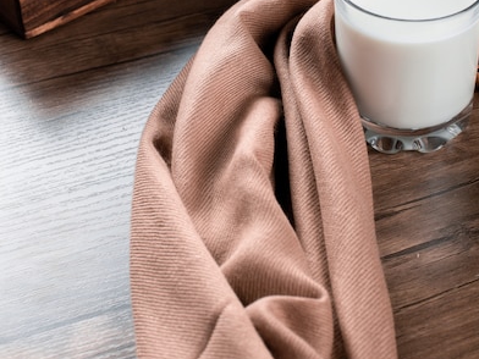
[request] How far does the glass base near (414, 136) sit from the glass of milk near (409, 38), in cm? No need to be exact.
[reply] 7 cm
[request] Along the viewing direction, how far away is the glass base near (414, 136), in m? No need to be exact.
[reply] 0.87 m
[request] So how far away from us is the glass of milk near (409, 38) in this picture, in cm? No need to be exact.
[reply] 82 cm
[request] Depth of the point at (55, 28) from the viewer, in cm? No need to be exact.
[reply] 98 cm
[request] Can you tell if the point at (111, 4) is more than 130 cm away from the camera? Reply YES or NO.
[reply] NO
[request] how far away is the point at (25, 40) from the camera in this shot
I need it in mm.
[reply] 970 mm
